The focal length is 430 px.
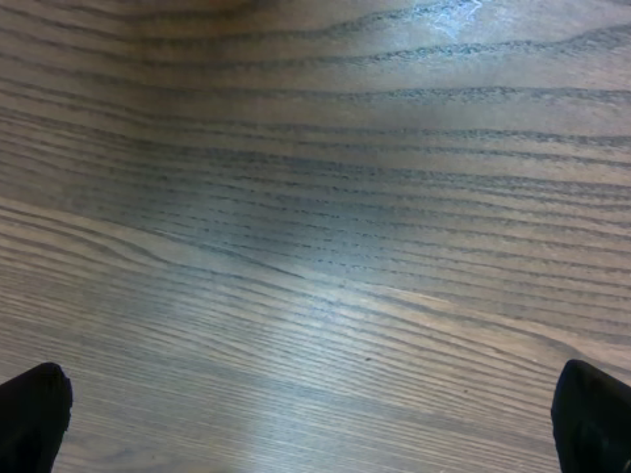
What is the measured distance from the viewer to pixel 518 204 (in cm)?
16.7

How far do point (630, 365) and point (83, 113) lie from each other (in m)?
0.263

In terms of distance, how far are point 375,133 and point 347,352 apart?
0.109 m

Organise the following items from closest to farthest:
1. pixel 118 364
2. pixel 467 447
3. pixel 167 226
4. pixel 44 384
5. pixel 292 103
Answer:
pixel 44 384 → pixel 292 103 → pixel 167 226 → pixel 118 364 → pixel 467 447

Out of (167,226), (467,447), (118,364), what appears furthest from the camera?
(467,447)

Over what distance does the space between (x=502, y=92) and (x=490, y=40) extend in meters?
0.018

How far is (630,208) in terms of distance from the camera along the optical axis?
16.7 cm

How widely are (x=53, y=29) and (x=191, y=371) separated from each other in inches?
6.47

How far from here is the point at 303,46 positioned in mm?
141

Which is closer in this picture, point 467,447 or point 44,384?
point 44,384

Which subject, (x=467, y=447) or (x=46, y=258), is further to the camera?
(x=467, y=447)

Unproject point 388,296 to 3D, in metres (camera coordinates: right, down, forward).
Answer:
(0.032, 0.027, 0.191)

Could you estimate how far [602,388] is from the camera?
3.15 inches

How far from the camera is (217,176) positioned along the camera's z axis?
165 mm

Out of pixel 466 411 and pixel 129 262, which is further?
pixel 466 411

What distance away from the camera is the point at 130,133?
0.517 ft

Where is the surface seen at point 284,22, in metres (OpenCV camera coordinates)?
(-0.010, -0.069, 0.138)

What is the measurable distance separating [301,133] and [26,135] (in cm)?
10.7

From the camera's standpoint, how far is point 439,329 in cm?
20.0

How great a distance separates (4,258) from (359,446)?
0.689 feet

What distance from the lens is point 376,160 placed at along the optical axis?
0.526ft

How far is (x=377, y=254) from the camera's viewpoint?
0.592 feet

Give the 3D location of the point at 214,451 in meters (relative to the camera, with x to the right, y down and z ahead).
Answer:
(-0.061, 0.131, 0.255)
